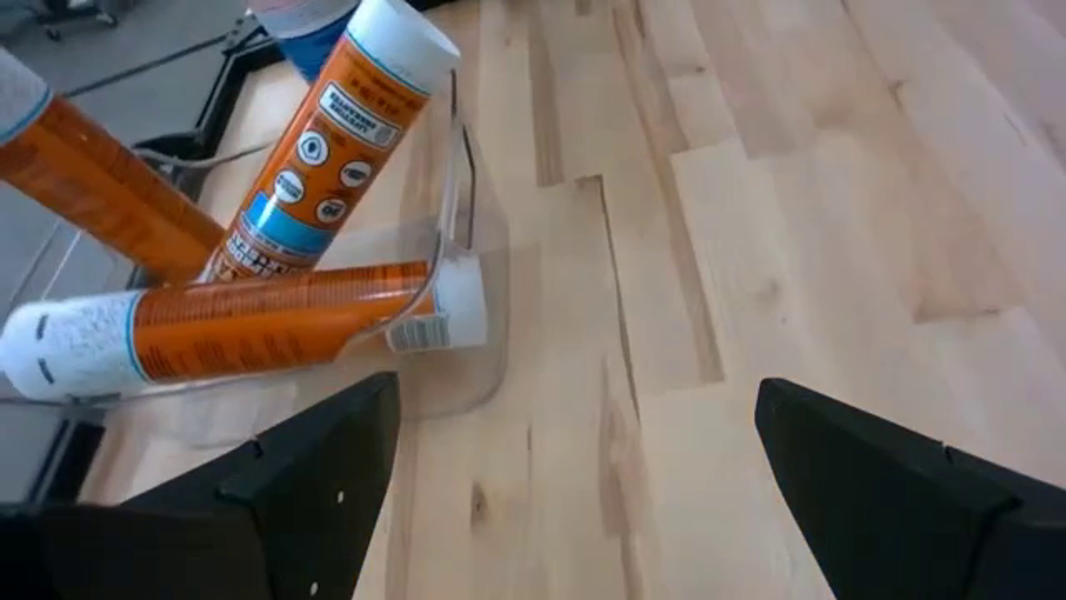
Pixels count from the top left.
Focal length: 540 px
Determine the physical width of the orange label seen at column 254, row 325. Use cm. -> Approximately 4.4 cm.
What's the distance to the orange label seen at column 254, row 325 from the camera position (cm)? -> Approximately 25.5 cm.
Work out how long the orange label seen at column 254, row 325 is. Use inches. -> Approximately 4.9 in.
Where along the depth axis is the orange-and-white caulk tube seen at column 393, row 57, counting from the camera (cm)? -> Approximately 24.2 cm.
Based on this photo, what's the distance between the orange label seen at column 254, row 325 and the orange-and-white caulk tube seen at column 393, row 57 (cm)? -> Approximately 14.1 cm.
